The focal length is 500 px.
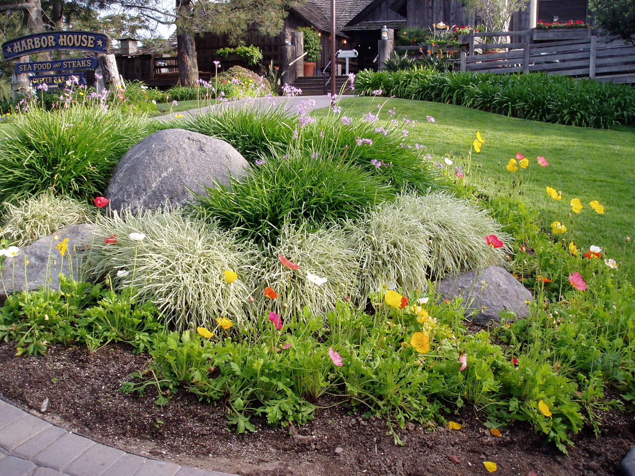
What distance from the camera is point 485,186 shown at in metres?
5.74

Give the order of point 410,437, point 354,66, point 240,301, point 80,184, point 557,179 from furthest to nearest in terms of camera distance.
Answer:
point 354,66, point 557,179, point 80,184, point 240,301, point 410,437

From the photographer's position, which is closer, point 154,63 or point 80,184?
point 80,184

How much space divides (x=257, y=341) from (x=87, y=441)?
0.98 metres

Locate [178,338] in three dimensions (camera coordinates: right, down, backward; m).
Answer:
(-0.78, 0.56, -2.80)

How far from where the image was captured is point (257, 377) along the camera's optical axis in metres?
2.53

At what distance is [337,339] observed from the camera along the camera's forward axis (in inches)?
116

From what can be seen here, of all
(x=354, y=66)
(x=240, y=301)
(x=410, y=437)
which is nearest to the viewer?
(x=410, y=437)

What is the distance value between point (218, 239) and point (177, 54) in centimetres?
2013

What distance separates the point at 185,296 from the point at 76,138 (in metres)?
2.56

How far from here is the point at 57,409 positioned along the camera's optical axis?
2562mm

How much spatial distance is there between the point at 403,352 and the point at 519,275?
1870 millimetres

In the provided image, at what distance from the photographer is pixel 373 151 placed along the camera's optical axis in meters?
4.84

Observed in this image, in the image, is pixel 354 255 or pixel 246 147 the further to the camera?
pixel 246 147

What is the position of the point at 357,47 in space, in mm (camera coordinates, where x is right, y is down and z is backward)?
(2088, -10061, -26438)

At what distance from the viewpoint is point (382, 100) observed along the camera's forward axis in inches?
459

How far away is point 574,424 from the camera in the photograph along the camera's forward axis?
236 cm

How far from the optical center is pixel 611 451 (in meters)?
2.37

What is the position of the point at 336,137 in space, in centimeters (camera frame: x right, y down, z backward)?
(18, -96, -477)

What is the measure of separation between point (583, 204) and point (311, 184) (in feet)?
11.0

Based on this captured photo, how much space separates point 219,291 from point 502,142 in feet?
21.4

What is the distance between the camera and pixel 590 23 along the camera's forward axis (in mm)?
22203

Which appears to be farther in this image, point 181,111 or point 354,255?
point 181,111
